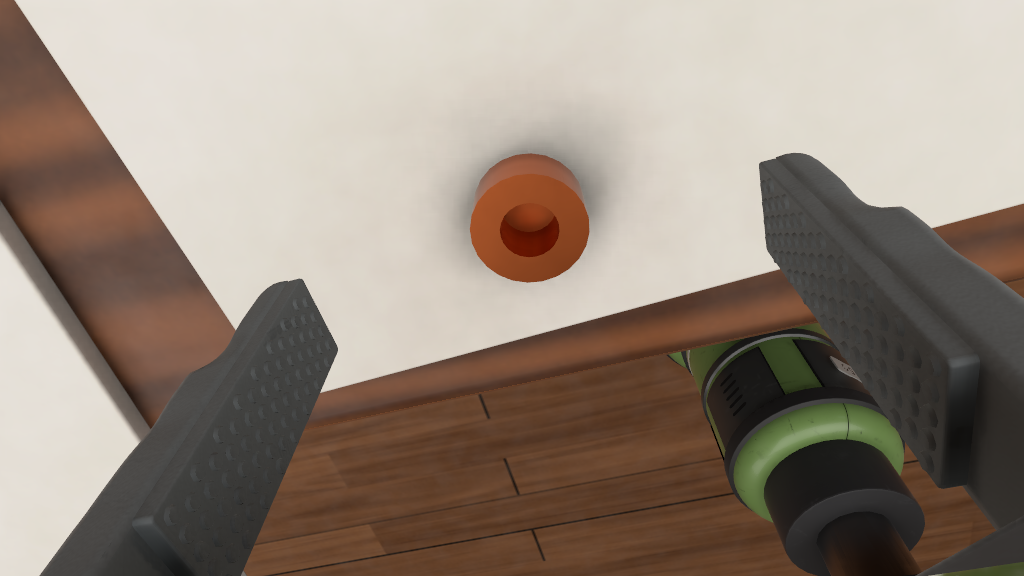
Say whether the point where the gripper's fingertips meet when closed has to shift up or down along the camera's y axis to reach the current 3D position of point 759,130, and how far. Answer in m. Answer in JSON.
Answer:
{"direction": "up", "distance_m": 0.053}

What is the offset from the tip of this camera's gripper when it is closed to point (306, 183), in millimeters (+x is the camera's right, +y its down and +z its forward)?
(-84, -35, 101)

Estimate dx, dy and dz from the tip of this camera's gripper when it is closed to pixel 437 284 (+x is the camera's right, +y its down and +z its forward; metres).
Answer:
(-0.036, 0.004, 0.124)

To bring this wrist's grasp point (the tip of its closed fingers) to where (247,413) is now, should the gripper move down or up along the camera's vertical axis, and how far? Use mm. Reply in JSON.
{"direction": "down", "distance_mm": 28}

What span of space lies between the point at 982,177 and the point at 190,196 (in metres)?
0.309

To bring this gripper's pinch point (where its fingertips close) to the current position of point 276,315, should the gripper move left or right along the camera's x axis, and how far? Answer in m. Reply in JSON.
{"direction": "left", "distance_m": 0.054}

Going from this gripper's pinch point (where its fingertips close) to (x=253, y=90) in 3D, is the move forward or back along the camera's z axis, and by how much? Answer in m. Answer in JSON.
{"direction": "forward", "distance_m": 0.083}

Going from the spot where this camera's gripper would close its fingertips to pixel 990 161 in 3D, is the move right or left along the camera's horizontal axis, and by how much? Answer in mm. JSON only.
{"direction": "right", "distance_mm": 178}

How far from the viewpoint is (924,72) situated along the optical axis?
8.81 inches

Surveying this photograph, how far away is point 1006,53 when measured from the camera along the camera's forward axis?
0.723 ft

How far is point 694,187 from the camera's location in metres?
0.246

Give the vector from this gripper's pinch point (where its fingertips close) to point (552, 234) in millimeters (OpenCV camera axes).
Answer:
(12, -15, 98)

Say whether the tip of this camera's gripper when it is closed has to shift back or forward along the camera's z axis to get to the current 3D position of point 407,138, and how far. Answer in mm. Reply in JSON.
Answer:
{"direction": "forward", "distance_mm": 91}

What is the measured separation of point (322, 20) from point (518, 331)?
0.145m

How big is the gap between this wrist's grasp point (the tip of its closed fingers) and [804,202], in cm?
5.9

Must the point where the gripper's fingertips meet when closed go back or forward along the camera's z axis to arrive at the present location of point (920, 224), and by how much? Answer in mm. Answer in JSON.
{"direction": "back", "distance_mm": 50}

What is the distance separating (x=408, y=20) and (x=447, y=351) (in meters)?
0.140

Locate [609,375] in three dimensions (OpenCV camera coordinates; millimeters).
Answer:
(195, 175, 1267)

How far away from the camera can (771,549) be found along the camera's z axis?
5.028 feet

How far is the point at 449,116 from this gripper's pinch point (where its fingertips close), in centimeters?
10.8
